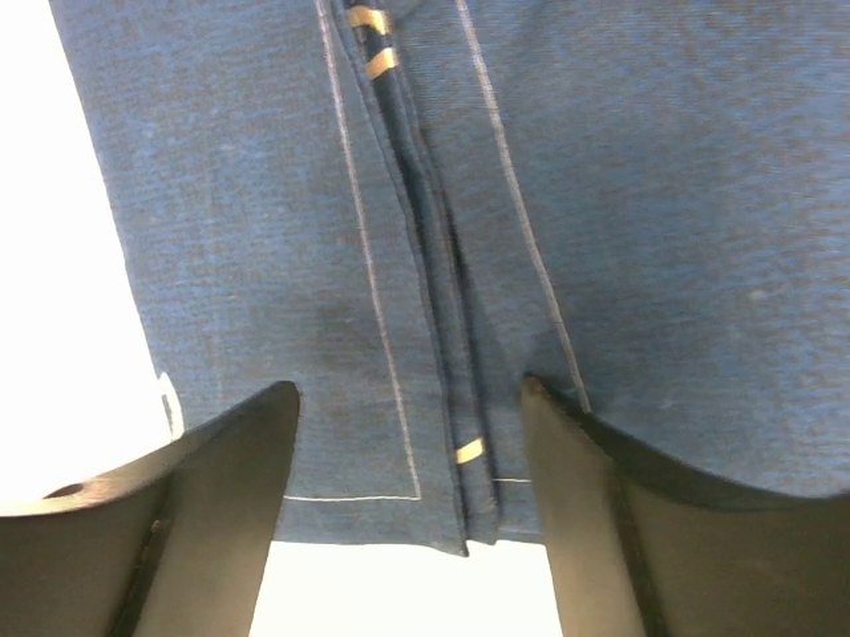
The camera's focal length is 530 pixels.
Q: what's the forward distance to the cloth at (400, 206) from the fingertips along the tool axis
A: 30 mm
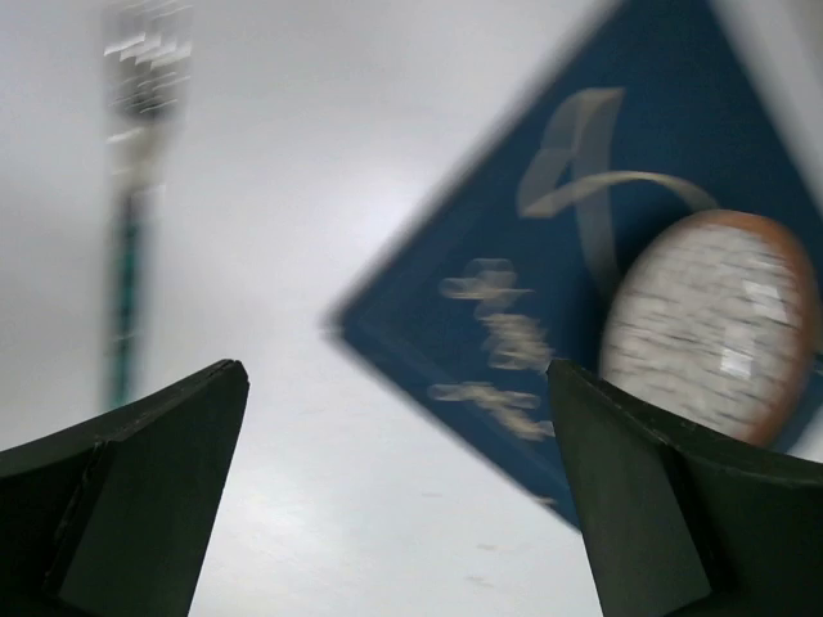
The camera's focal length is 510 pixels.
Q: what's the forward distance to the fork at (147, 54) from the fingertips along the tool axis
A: 178 mm
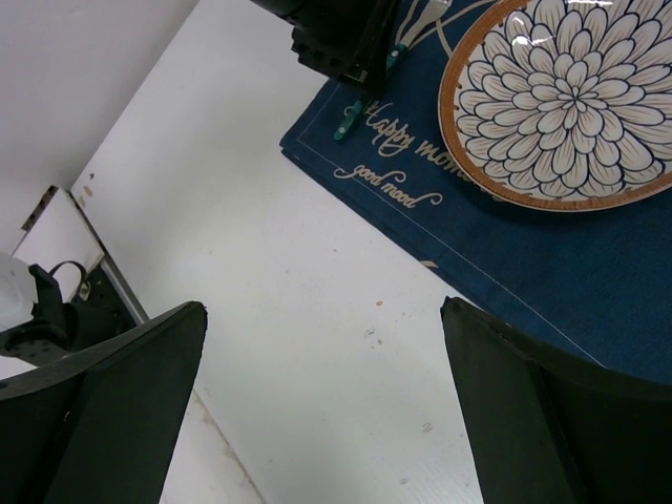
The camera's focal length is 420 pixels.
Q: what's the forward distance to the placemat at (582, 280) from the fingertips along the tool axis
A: 96 mm
